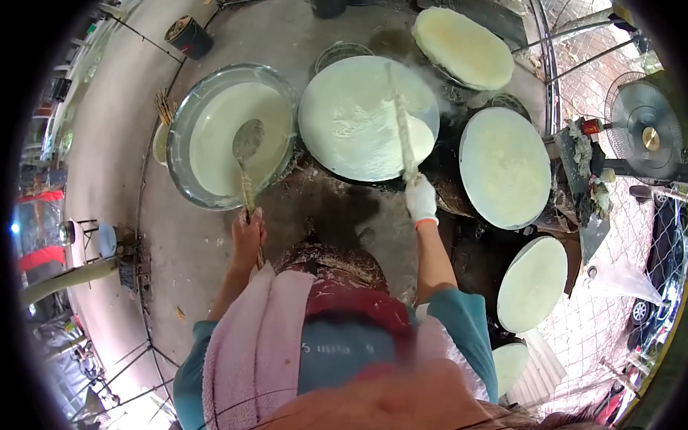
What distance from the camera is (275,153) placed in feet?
2.435

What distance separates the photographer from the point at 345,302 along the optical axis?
290 millimetres

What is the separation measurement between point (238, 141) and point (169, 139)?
53.4 cm

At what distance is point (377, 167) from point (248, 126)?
0.338 metres

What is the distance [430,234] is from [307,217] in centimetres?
98.1

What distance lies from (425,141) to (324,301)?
47.8 cm

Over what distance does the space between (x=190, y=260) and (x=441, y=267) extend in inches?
69.27

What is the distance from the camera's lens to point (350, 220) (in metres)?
1.402

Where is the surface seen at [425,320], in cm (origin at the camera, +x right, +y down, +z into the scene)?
(10.5, 13.9, 26.3)

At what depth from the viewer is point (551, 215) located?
2.198ft

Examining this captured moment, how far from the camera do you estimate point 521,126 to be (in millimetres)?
515

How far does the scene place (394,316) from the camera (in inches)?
11.70

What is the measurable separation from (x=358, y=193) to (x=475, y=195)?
0.845m

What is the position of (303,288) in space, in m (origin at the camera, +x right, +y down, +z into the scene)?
(-0.061, 0.108, 0.320)

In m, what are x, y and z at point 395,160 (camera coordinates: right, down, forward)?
(0.135, -0.145, 0.579)

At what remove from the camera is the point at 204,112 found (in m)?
0.742

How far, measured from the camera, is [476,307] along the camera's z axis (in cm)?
34.9

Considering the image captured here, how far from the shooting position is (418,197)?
49.5 centimetres
